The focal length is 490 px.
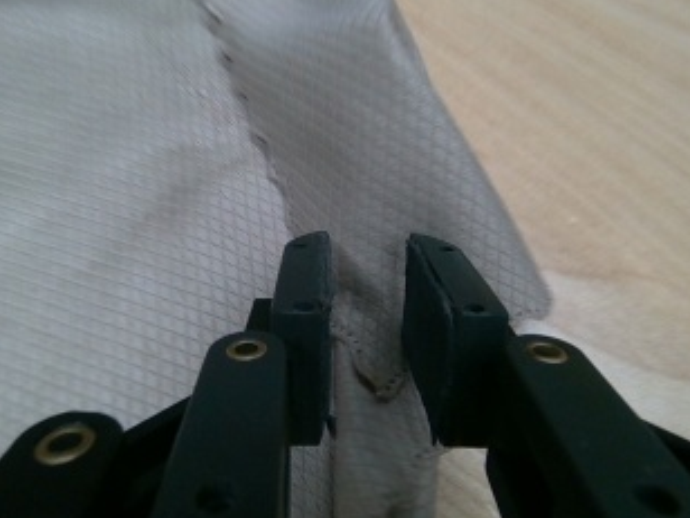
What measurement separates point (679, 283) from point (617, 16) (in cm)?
9.0

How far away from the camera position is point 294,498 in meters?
0.085

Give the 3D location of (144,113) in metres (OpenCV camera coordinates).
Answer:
(-0.053, -0.039, 0.128)

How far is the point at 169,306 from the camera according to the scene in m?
0.111

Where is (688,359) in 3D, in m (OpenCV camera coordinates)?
(0.083, 0.024, 0.120)

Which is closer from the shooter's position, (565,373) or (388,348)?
(565,373)

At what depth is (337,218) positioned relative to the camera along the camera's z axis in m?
0.106

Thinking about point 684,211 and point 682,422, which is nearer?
point 682,422

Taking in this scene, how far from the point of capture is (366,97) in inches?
4.63

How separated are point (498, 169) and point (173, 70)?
3.68 inches

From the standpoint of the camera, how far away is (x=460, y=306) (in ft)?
0.243

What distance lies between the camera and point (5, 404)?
3.95 inches

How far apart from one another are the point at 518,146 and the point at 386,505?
0.325ft

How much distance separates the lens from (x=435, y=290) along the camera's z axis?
8.0 centimetres

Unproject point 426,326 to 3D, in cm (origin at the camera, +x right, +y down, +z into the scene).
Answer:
(1.4, 1.1, 8.2)

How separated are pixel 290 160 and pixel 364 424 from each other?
0.212 feet

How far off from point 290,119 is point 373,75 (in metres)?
0.023

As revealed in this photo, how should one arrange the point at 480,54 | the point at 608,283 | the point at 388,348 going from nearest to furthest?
1. the point at 388,348
2. the point at 608,283
3. the point at 480,54

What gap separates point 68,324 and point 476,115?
11.8 cm

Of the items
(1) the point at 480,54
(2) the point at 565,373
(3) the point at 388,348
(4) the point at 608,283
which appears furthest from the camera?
(1) the point at 480,54

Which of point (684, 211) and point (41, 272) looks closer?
point (41, 272)

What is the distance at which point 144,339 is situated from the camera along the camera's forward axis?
0.354 ft

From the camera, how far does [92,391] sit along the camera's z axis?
0.103 m
